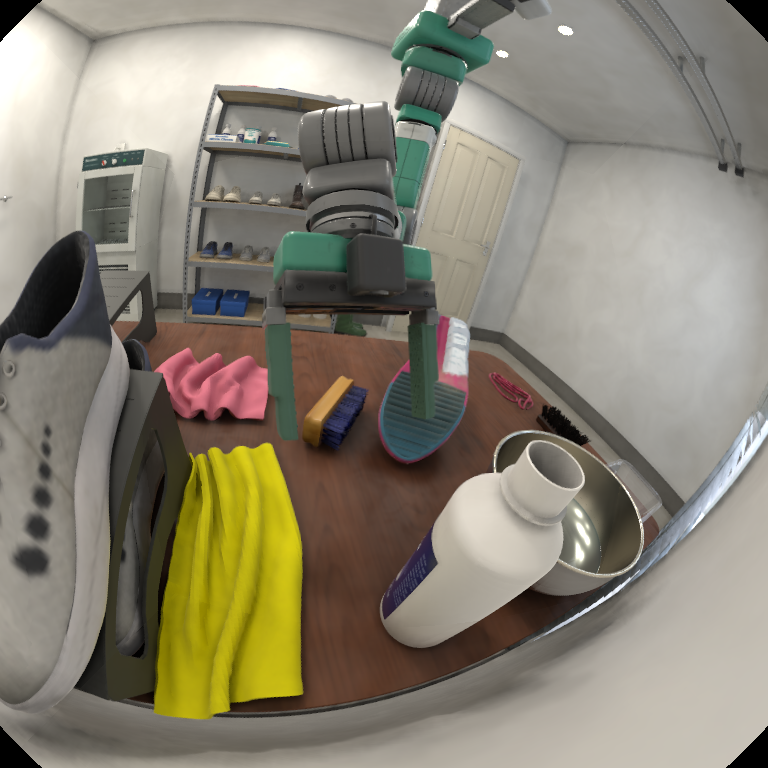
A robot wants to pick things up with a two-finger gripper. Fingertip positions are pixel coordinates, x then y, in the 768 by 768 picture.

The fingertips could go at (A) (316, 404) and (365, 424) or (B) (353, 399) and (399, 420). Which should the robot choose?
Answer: A

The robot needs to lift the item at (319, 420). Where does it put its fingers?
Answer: [[303, 408], [365, 438]]

